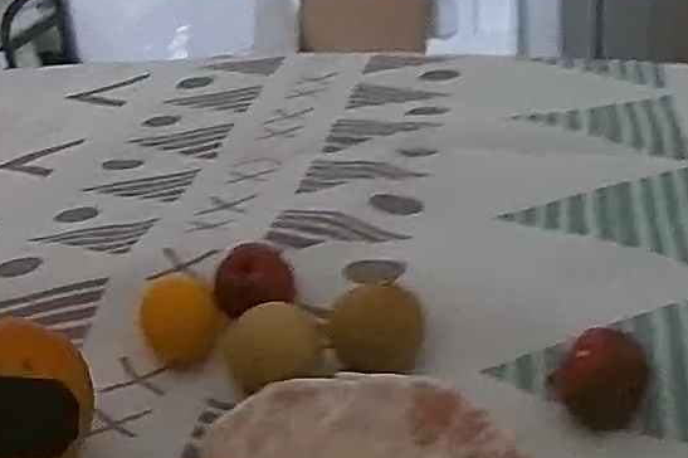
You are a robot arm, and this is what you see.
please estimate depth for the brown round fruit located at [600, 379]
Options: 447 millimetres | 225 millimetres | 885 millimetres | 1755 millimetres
225 millimetres
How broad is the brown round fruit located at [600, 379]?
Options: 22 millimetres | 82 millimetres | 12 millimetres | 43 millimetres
22 millimetres
